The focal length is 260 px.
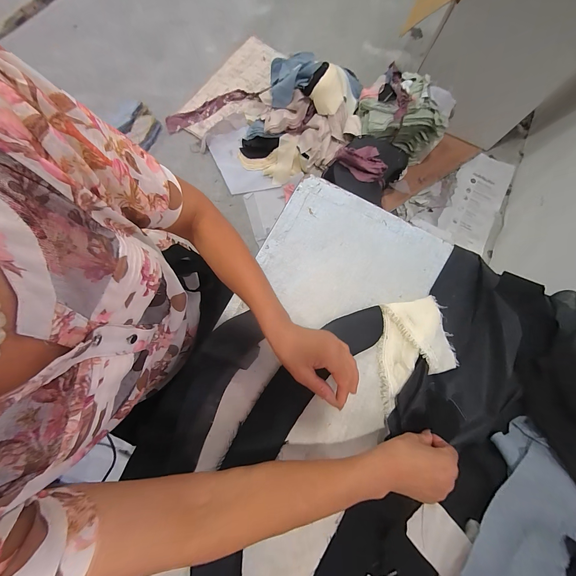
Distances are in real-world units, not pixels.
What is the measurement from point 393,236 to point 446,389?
10.11 inches

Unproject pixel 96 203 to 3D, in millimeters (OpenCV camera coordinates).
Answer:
(-151, -67, 205)

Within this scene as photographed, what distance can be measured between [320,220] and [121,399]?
1.231 ft

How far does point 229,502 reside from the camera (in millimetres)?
252

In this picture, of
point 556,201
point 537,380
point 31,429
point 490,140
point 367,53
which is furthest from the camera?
point 367,53

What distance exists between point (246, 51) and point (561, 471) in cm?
152.1

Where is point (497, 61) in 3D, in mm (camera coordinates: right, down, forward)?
(648, -701, 804)

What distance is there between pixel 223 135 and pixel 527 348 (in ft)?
3.409

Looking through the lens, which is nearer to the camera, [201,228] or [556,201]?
[201,228]

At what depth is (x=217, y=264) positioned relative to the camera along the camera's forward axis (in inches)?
13.36

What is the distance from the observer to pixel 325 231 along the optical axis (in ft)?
1.460

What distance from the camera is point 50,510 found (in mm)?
183

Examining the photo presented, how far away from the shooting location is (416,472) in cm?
29.8

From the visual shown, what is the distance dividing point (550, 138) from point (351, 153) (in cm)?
82.7

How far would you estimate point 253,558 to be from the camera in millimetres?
349

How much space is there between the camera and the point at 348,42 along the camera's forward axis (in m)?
1.091

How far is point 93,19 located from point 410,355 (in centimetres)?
152.8

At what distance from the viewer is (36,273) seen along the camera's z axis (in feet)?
0.555

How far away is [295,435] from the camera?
1.240ft

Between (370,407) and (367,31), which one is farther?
(367,31)

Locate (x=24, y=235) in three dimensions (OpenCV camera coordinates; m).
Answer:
(-0.164, -0.033, 0.161)

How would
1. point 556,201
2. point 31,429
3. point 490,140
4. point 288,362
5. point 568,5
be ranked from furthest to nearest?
1. point 490,140
2. point 556,201
3. point 568,5
4. point 288,362
5. point 31,429

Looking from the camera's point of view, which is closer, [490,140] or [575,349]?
[575,349]
